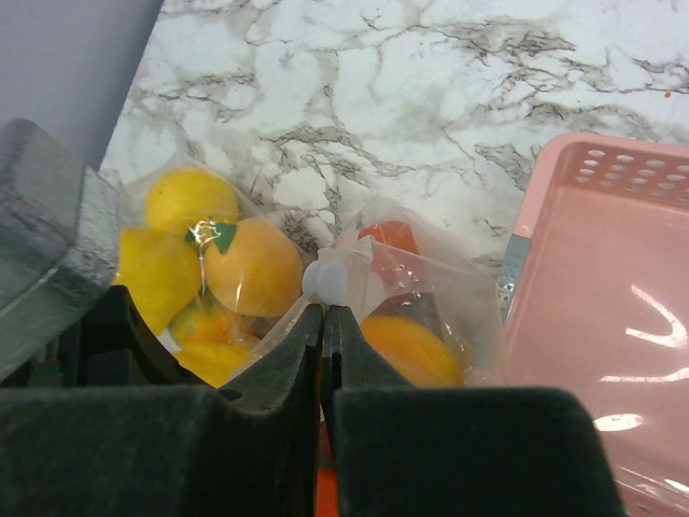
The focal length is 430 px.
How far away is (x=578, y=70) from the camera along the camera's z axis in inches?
12.37

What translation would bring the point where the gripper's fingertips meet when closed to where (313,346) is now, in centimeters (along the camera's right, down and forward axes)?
(-0.1, 0.3, -4.6)

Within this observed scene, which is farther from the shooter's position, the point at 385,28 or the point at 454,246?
the point at 385,28

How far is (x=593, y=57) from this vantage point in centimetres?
31.1

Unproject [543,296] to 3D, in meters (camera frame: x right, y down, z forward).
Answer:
(0.143, 0.026, 0.306)

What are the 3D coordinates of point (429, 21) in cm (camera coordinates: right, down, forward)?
(7.1, -20.6, 36.1)

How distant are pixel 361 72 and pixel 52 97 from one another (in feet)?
1.112

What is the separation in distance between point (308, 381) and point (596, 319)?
279mm

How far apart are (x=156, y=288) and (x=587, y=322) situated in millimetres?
310

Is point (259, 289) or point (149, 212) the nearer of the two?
point (259, 289)

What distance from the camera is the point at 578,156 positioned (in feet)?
0.830

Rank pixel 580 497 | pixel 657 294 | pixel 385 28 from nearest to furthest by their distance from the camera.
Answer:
pixel 580 497 → pixel 657 294 → pixel 385 28

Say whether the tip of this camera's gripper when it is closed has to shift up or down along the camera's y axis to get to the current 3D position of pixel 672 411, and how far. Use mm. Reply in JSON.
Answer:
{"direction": "down", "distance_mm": 81}

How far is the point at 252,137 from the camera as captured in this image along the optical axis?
16.43 inches

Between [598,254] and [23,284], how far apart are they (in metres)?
0.324

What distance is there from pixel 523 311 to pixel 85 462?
317 millimetres

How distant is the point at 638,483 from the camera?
27.5 cm

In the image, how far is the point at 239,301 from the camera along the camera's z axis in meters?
0.319

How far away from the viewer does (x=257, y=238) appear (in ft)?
1.065

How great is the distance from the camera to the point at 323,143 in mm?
388

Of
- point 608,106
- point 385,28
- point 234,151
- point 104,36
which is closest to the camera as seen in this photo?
point 608,106

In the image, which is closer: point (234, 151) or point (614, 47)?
point (614, 47)

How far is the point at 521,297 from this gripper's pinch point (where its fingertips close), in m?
0.210

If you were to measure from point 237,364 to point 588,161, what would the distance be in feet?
0.877

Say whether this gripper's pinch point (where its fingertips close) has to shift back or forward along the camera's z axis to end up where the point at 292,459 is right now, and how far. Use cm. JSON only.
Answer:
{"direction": "back", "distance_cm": 9.6}

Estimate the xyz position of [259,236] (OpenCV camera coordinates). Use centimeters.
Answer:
(-6.7, -1.8, 32.6)

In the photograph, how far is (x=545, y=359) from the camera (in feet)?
0.991
